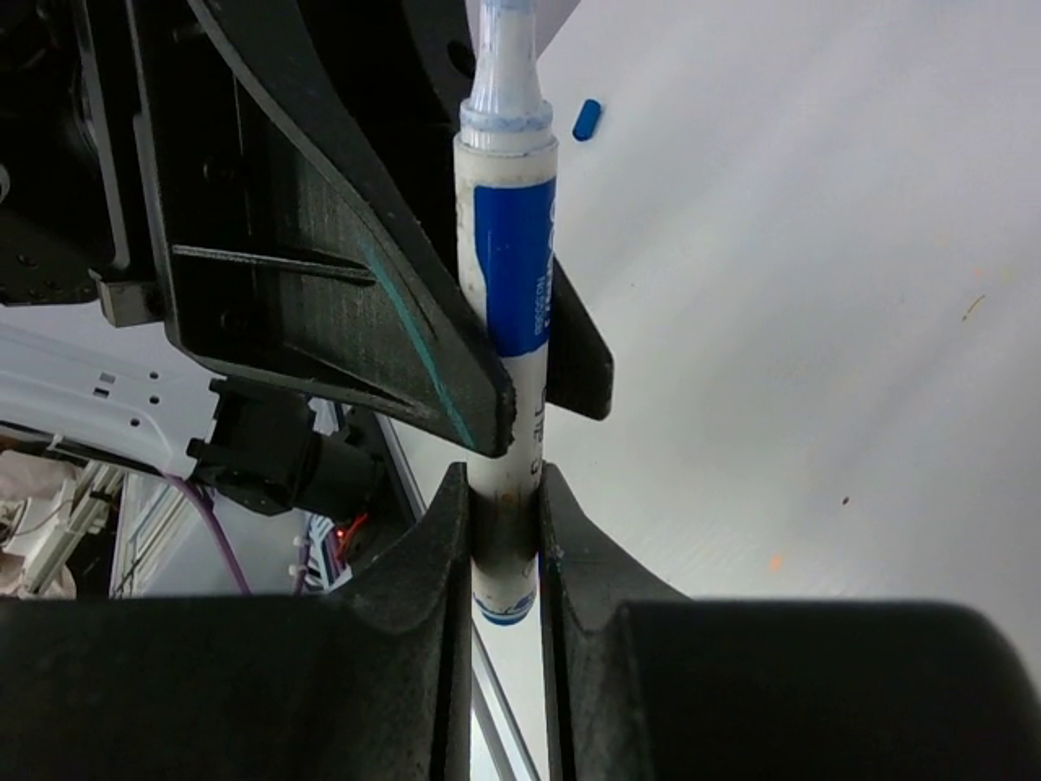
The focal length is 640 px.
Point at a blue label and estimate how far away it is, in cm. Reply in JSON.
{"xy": [511, 215], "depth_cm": 8.9}
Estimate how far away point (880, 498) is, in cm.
26.3
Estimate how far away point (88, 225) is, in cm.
20.7
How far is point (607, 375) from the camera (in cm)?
11.2
